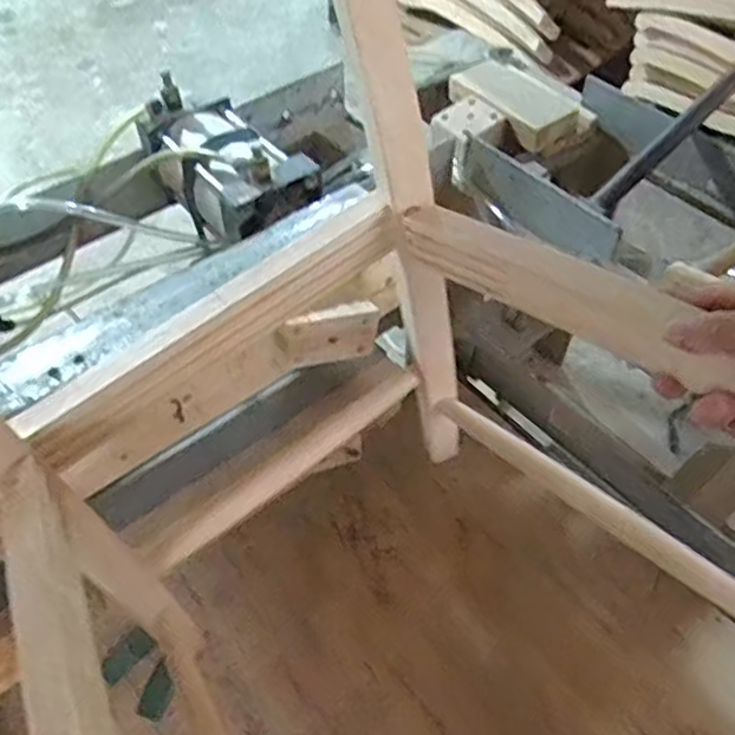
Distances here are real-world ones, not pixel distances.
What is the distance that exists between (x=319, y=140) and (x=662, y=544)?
722mm

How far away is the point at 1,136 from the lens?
7.836 ft

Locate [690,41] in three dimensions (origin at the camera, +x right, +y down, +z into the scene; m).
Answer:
(0.858, -0.864, 1.894)

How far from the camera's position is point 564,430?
1.050 meters

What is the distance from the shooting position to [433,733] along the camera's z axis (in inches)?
31.93

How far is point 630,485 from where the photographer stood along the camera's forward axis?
987mm

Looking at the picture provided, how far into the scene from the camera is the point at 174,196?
0.879m

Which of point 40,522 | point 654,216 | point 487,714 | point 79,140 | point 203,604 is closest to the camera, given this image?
point 40,522

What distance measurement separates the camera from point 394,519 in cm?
97.7

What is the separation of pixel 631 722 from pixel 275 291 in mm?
665

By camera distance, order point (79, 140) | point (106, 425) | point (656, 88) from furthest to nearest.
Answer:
point (79, 140) > point (656, 88) > point (106, 425)

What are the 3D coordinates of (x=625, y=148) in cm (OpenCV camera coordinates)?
(36.3, -30.8, 100.0)

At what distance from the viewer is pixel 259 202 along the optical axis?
0.748 meters

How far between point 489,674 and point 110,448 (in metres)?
0.538

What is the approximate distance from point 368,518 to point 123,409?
0.555 meters

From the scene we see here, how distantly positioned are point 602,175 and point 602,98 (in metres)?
0.108

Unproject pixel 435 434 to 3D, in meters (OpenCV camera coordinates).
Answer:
(0.079, 0.078, 0.817)

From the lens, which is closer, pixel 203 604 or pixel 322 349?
pixel 322 349

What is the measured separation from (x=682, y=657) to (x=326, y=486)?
0.504 meters

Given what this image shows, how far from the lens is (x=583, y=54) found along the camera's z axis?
91.37 inches

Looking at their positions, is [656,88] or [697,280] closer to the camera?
[697,280]

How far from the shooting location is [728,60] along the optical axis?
189.6 centimetres

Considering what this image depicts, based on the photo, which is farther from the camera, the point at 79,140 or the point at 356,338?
the point at 79,140
